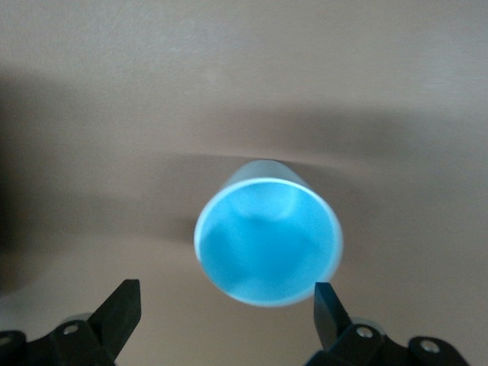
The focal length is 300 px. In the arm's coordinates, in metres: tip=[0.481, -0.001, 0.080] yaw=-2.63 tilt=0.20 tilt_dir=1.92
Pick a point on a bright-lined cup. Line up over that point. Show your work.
Bright-lined cup: at (268, 235)
Where the gripper would land: (229, 284)
Gap right in the image: about 0.027 m
Gap up in the image: about 0.005 m
Image right, in the arm's axes = (cos(yaw), sin(yaw)) = (cos(-2.63), sin(-2.63)) = (-0.872, -0.490)
Image up, in the arm's axes = (-sin(yaw), cos(yaw)) = (0.490, -0.872)
Move = gap right * image right + gap up * image up = 0.027 * (-0.872, -0.490) + 0.005 * (0.490, -0.872) = (-0.021, -0.018) m
Goal = tip + move = (0.481, -0.001) + (-0.021, -0.018) = (0.460, -0.019) m
Length of the move = sqrt((-0.021)^2 + (-0.018)^2) = 0.028 m
Lined up already (within 0.02 m)? 0.028 >= 0.02, so no
